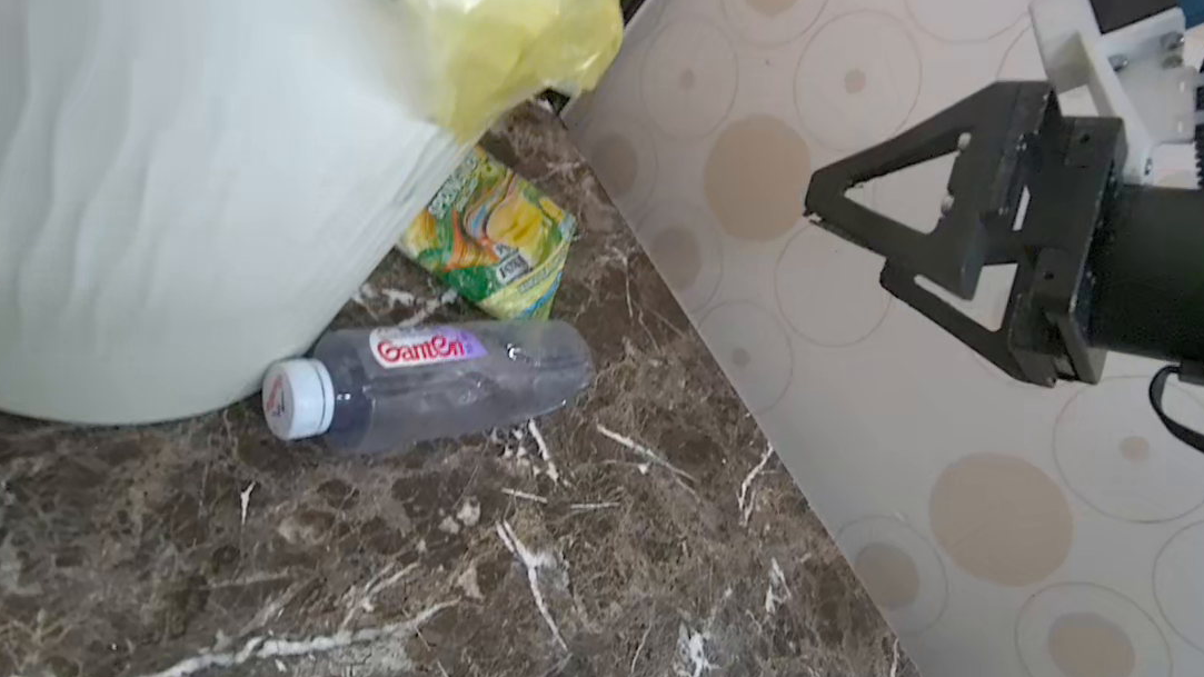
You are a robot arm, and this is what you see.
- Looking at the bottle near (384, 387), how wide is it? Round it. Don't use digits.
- five centimetres
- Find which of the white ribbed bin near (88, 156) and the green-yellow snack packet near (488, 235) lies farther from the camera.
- the green-yellow snack packet
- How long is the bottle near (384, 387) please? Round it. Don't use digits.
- eighteen centimetres
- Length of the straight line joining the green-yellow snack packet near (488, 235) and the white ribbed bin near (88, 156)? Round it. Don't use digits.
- twenty-nine centimetres
